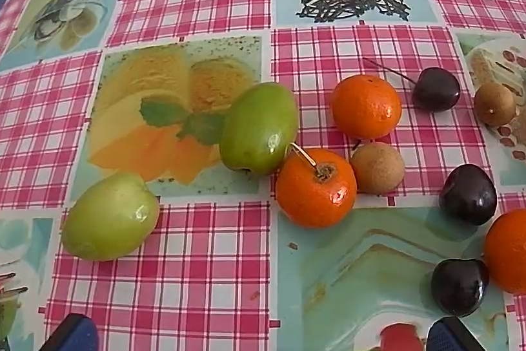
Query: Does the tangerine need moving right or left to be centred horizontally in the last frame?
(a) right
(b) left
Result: (b) left
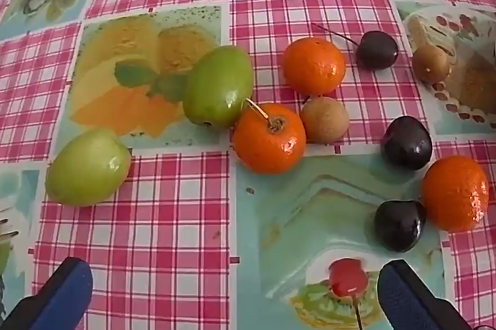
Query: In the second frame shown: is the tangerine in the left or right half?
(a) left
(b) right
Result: (b) right
